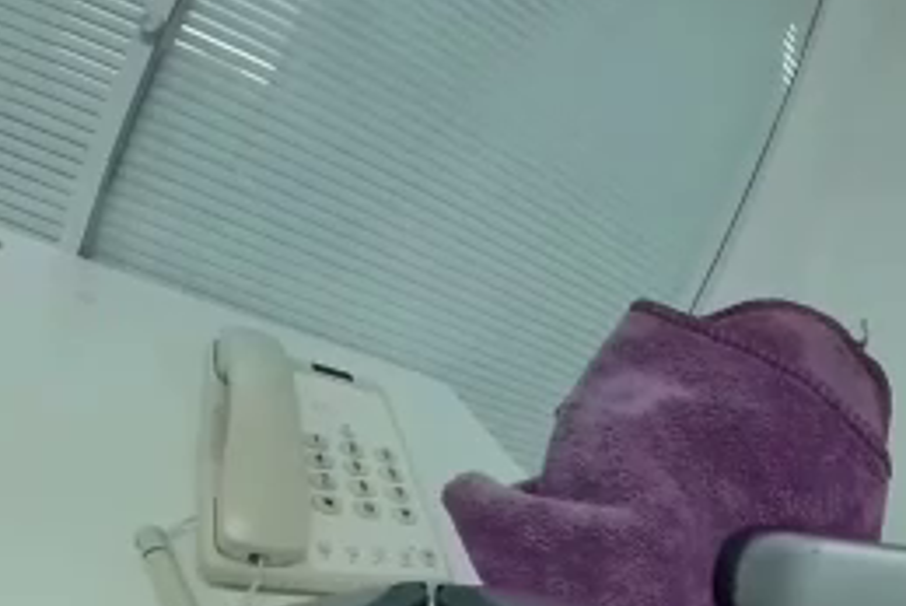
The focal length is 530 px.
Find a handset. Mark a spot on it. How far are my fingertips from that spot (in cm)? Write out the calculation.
Where the fingertips would meet: at (473, 565), depth: about 11.0 cm
Handset: at (250, 439), depth: about 30.5 cm
Forward = object depth - fingertip depth = 30.5 - 11.0 = 19.5 cm
Right of the fingertips: about -12.2 cm
Down from the fingertips: about 1.7 cm
Straight-line distance = sqrt(forward^2 + right^2 + down^2) = sqrt(19.5^2 + (-12.2)^2 + 1.7^2) = 23.1 cm
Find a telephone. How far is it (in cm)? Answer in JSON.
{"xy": [313, 499], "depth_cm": 31.8}
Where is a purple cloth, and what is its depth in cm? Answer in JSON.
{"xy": [732, 418], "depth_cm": 11.5}
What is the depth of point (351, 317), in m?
0.83
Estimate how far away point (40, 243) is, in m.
0.62
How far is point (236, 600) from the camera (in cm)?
25.5
